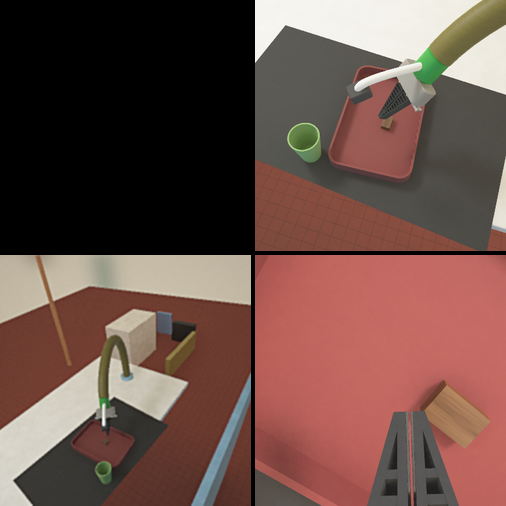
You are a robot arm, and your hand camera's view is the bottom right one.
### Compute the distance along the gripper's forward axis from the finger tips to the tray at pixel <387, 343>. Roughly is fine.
about 8 cm

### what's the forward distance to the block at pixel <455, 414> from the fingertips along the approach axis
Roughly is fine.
about 5 cm

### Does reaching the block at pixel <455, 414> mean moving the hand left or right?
right

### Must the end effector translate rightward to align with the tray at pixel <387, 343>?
no

